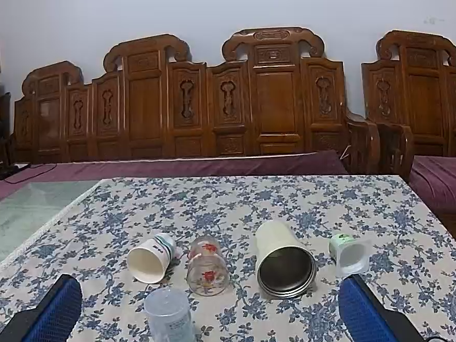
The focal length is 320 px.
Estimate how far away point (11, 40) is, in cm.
182.0
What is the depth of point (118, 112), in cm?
174.3
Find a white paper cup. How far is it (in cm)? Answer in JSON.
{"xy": [147, 260], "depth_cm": 52.2}
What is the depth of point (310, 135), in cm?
150.0
